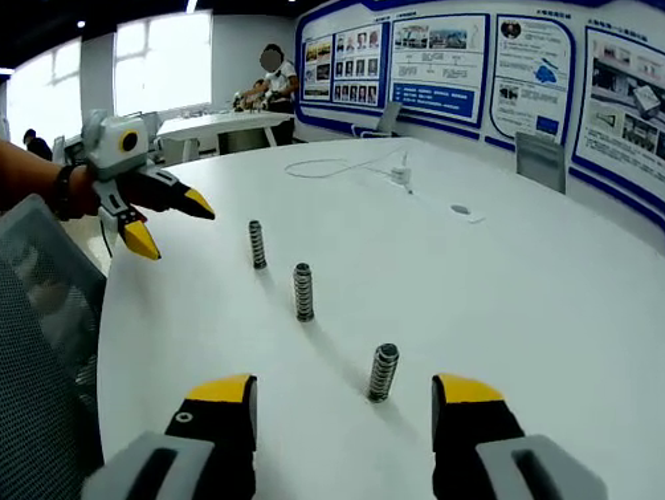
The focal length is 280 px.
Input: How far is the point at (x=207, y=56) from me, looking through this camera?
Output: Close to 3.3 meters.
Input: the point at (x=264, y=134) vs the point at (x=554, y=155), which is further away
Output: The point at (x=264, y=134) sits farther back.
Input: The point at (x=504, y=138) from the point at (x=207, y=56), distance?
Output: roughly 4.3 meters
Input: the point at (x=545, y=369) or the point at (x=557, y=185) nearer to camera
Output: It looks like the point at (x=545, y=369) is nearer.
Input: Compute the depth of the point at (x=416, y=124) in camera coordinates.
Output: Looks like 2.5 meters.
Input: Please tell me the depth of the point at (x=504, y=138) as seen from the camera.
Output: 1.8 meters from the camera.
